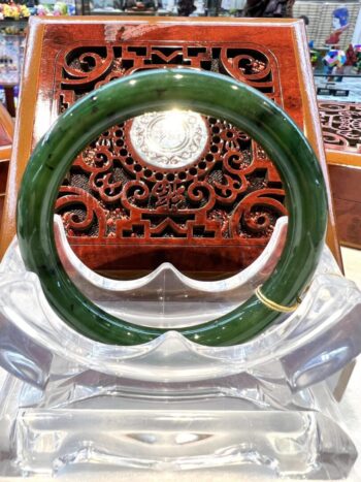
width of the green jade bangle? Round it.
approximately 3 in
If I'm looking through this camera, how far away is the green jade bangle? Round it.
approximately 7 in
